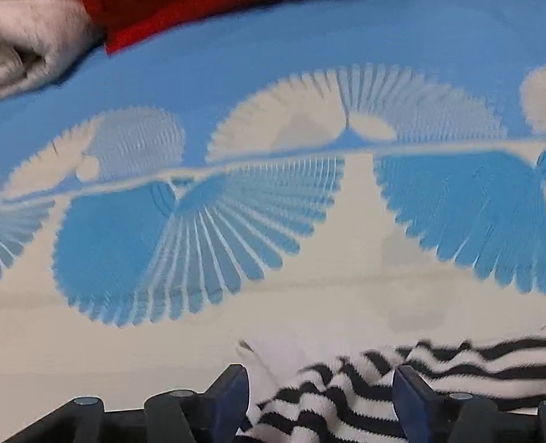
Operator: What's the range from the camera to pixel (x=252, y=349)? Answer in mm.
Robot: 241 millimetres.
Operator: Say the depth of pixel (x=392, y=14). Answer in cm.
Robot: 56.1 centimetres.
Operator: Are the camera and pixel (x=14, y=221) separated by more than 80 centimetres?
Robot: No.
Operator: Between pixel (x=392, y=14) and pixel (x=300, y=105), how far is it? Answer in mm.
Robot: 270 millimetres.
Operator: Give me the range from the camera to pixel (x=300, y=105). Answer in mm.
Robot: 423 millimetres.
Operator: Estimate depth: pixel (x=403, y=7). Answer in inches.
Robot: 22.6 inches.
